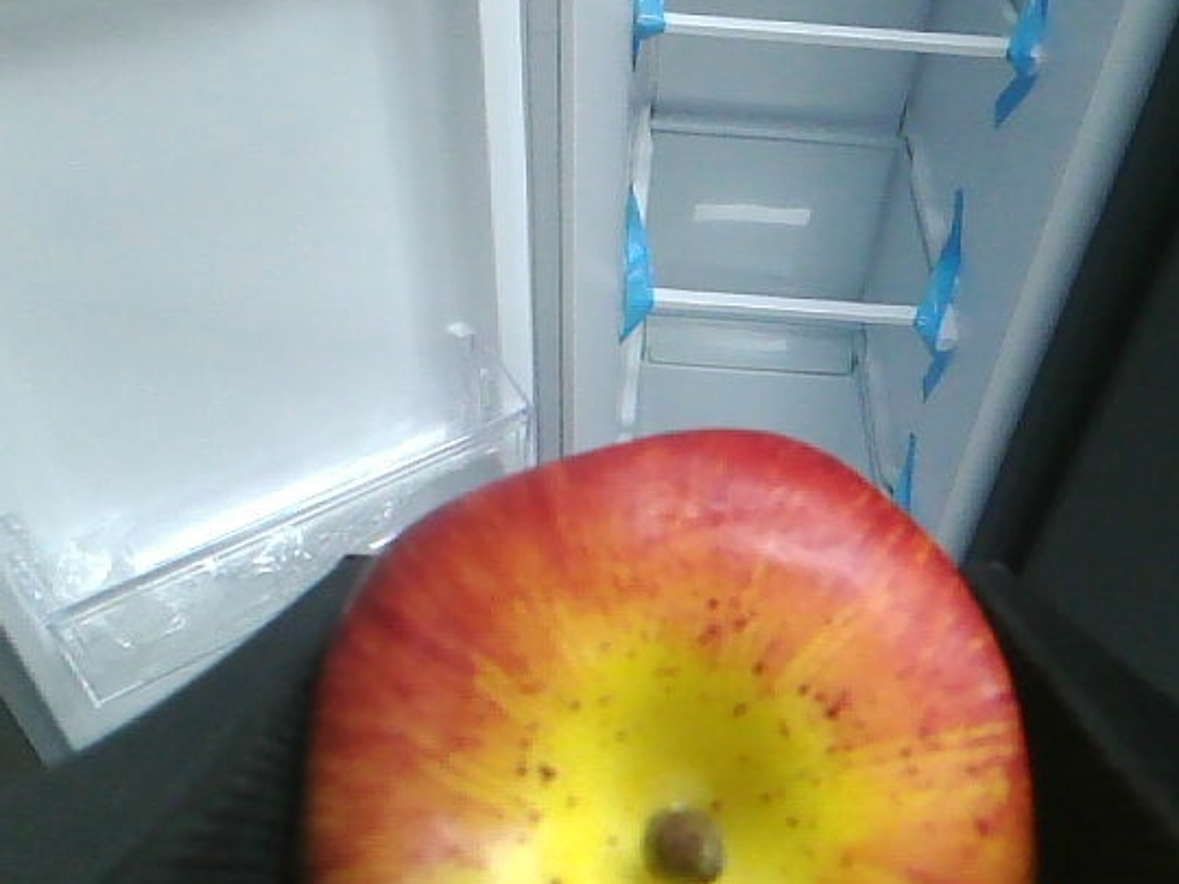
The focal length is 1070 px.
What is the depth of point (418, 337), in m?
0.666
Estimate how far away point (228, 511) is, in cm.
64.4
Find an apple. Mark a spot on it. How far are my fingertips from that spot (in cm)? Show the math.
Where the fingertips would meet: pixel (680, 638), depth: about 12.0 cm
Apple: pixel (669, 677), depth: about 8.7 cm
Ahead = object depth - fingertip depth = 8.7 - 12.0 = -3.3 cm
Right of the fingertips: about -0.1 cm
Down from the fingertips: about -0.5 cm
Straight-line distance = sqrt(ahead^2 + right^2 + down^2) = sqrt((-3.3)^2 + (-0.1)^2 + (-0.5)^2) = 3.3 cm
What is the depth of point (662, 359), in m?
1.360
